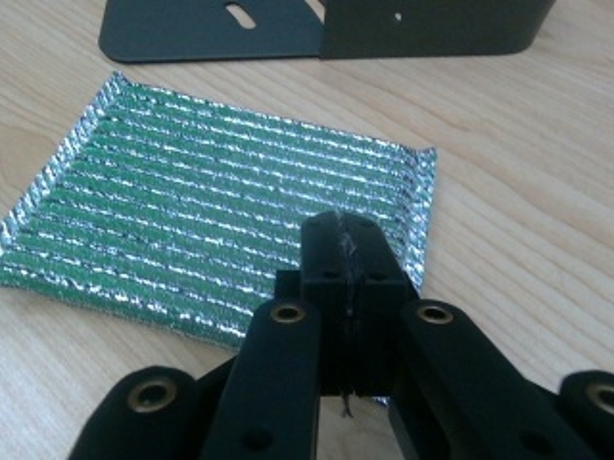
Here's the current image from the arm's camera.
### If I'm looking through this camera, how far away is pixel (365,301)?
7.8 centimetres.

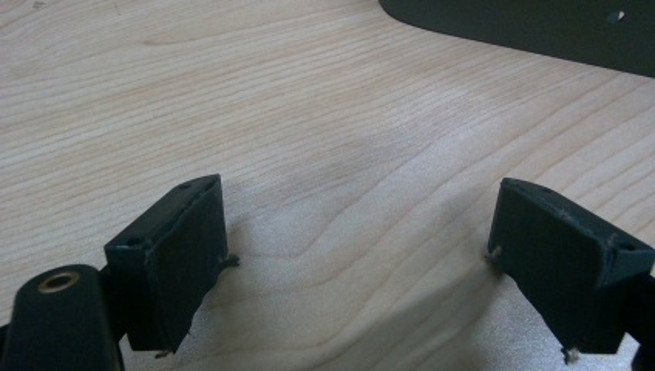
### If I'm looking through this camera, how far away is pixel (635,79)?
13.4 centimetres.

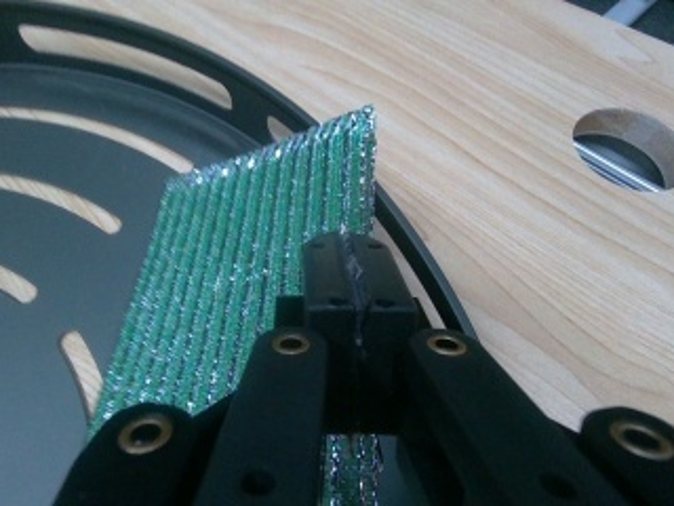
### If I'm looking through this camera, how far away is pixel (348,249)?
10.2 centimetres.

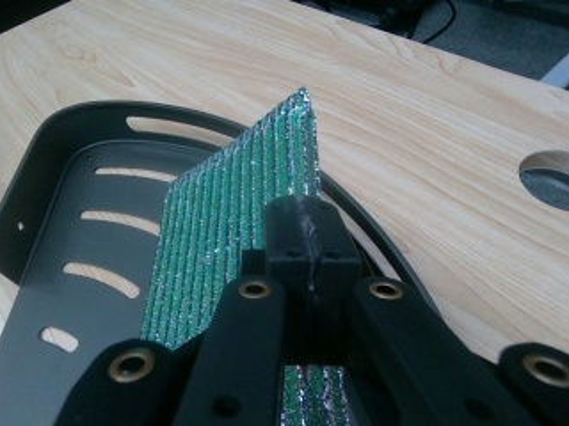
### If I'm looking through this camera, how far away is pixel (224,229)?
15.1 centimetres.

